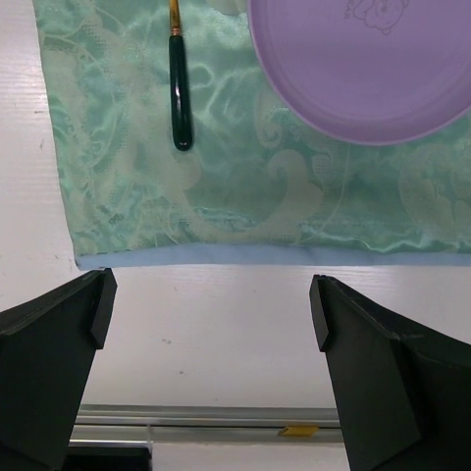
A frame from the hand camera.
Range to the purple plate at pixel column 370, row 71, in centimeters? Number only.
29.2
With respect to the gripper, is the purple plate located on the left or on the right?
right
